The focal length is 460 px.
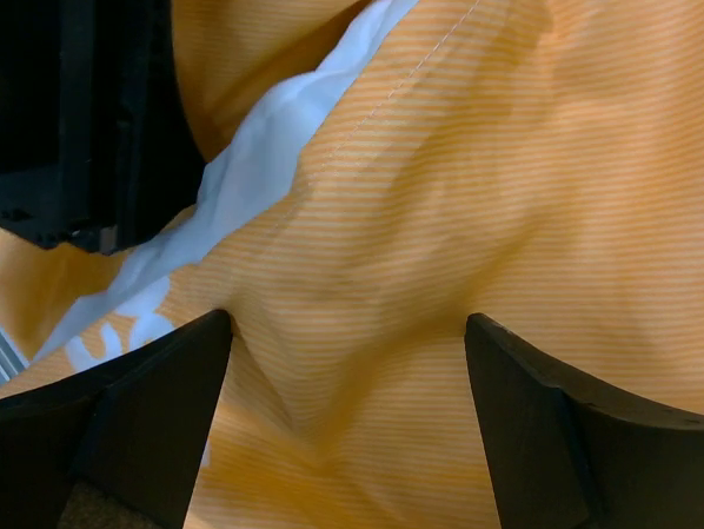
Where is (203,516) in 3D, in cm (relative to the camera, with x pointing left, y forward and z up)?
(4.5, 14.1, -7.7)

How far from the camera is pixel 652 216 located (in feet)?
0.485

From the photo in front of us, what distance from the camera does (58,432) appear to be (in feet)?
0.223

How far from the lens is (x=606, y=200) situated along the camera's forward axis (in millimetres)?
151

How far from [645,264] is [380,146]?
0.095m

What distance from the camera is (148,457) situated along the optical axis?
0.095 m

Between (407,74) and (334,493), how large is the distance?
0.135m

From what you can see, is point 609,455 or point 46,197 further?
point 46,197

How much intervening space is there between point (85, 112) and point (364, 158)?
81mm

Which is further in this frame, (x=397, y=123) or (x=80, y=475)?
(x=397, y=123)

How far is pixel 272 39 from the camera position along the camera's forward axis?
162 mm

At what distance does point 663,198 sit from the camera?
0.485 ft

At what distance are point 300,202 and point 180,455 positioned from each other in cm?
7.2

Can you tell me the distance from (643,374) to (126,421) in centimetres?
14.8

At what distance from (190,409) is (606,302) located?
129 millimetres

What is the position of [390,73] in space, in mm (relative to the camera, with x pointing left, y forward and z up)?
(-11, 129, 54)

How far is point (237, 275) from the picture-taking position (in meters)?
0.142

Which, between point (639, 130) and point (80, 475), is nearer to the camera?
point (80, 475)

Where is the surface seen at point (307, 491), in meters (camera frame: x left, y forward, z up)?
(0.015, 0.154, -0.076)

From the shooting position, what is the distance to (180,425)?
0.112m

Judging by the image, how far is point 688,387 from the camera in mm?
142
